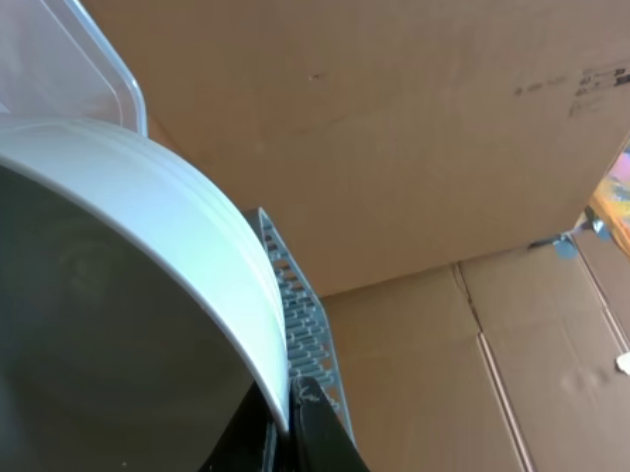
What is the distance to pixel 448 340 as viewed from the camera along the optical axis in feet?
3.808

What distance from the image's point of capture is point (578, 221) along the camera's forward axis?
1178 mm

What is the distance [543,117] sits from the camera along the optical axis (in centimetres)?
77.3

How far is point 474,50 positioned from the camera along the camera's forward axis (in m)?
0.626

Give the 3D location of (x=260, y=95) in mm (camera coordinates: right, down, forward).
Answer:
(-76, -193, 623)

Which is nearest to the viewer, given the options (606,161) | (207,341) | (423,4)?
(207,341)

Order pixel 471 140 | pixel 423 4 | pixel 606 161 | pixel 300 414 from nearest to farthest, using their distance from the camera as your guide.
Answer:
1. pixel 300 414
2. pixel 423 4
3. pixel 471 140
4. pixel 606 161

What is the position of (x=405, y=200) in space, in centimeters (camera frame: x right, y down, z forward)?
(17.5, -6.9, 91.1)

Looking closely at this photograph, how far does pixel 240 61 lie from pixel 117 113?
30.8 cm

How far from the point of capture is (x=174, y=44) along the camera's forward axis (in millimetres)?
534

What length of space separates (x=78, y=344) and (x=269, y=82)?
536 mm

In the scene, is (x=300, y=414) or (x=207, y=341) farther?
(x=207, y=341)

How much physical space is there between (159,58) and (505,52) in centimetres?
46.1

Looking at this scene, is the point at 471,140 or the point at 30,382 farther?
the point at 471,140

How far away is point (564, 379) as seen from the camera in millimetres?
1039

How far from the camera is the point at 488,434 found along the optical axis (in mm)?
1029

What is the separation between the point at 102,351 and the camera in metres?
0.130

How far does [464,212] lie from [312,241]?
1.077 ft

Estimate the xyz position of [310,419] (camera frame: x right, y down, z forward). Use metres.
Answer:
(-0.001, 0.029, 0.072)

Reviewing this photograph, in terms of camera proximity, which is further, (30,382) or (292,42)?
(292,42)

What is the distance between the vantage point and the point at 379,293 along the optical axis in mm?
1275

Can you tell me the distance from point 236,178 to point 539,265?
2.710 feet

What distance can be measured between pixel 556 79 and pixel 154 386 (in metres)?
0.753
